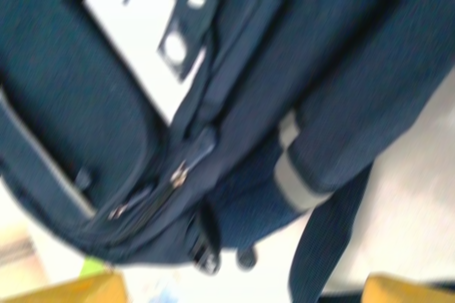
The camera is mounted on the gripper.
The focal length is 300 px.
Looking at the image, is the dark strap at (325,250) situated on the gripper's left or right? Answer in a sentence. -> From the hand's current position, the dark strap at (325,250) is to the right.
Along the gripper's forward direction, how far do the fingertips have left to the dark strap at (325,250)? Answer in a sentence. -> Ignoring sideways offset, the dark strap at (325,250) is ahead of the fingertips along the gripper's pointing direction by 4.6 centimeters.
